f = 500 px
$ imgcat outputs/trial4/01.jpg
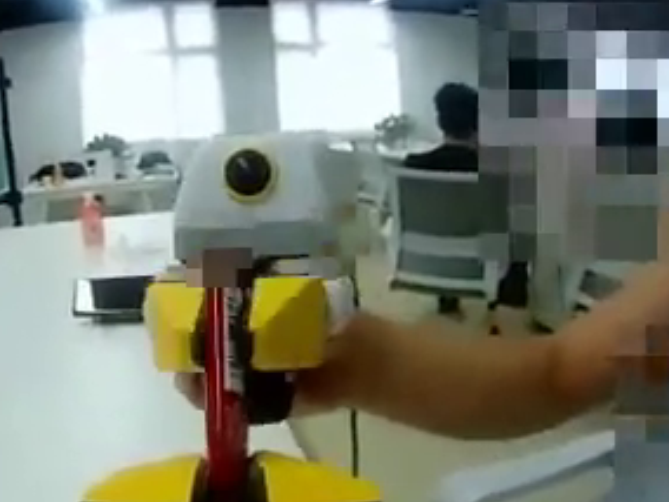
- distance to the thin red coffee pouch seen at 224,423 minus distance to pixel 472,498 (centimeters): -39.1
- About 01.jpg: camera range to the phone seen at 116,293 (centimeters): 80.2
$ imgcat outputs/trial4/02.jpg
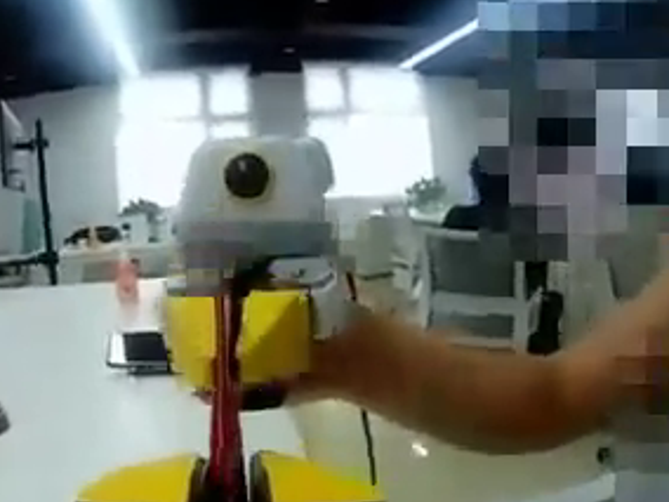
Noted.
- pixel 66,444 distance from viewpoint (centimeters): 54.3
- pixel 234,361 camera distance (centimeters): 13.7
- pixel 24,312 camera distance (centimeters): 126.4
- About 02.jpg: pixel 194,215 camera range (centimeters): 23.9
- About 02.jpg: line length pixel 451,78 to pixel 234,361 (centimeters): 558.9
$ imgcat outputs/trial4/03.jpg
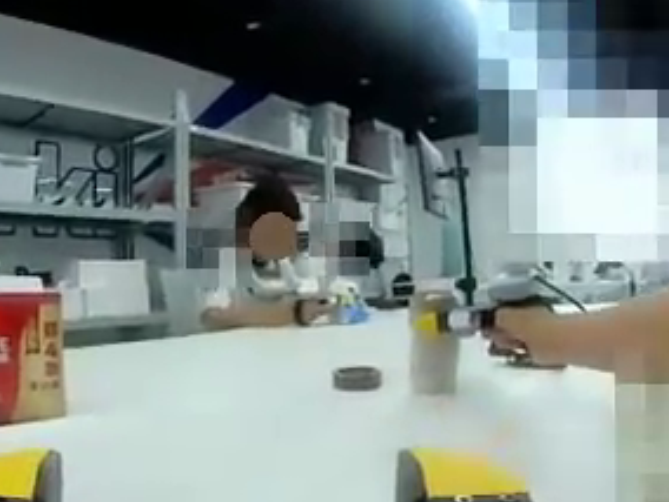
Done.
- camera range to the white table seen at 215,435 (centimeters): 54.5
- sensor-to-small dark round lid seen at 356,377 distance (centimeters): 76.5
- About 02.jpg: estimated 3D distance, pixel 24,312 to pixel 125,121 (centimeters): 375.9
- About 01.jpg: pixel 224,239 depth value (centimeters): 23.0
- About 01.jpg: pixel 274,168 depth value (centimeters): 23.4
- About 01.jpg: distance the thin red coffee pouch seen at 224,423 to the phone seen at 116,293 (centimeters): 77.8
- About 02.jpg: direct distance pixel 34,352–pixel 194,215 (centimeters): 89.8
